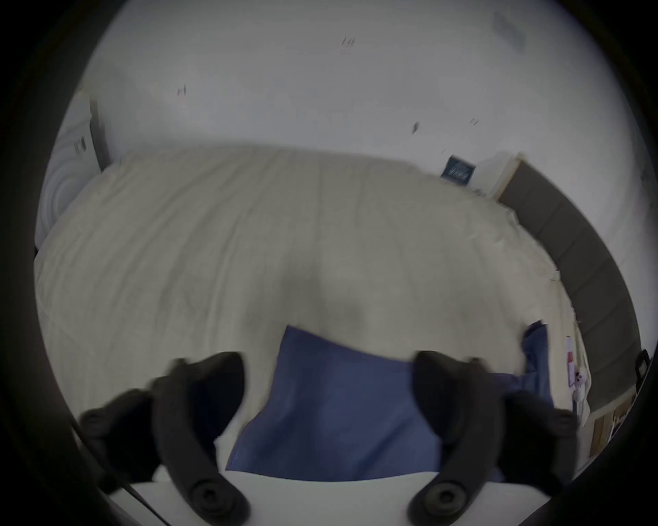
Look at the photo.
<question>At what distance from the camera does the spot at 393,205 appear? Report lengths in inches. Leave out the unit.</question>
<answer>16.4</answer>
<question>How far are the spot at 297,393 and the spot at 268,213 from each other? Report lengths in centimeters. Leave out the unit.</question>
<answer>27.3</answer>
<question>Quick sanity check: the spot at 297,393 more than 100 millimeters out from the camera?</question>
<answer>Yes</answer>
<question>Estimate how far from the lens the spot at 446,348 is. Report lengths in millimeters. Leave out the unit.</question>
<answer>217</answer>
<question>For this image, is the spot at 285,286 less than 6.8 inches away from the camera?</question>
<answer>No</answer>
